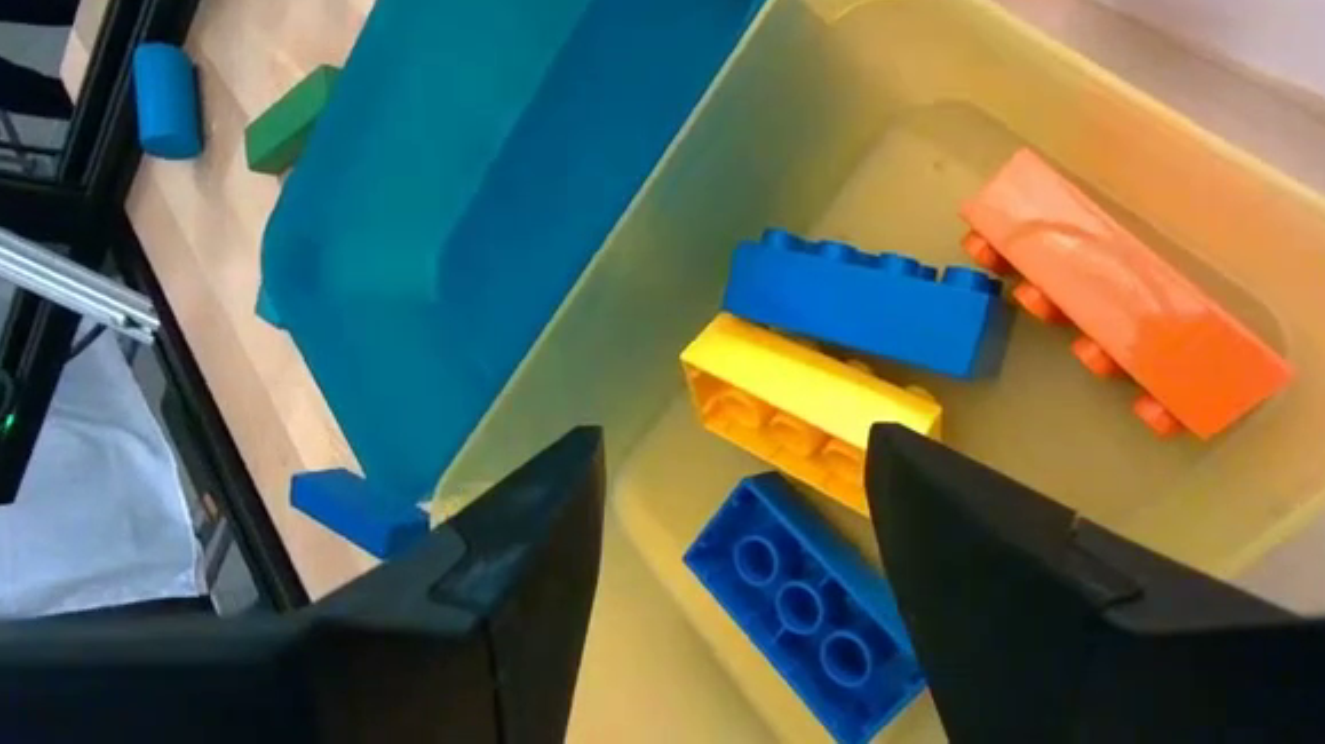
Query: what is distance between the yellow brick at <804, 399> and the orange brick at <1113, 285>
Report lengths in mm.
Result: roughly 69 mm
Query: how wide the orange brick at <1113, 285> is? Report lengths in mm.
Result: roughly 24 mm
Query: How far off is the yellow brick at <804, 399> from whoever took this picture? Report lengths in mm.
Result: roughly 178 mm
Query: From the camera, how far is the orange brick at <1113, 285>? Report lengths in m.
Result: roughly 0.143 m
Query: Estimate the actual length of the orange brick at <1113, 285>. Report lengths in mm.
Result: roughly 64 mm
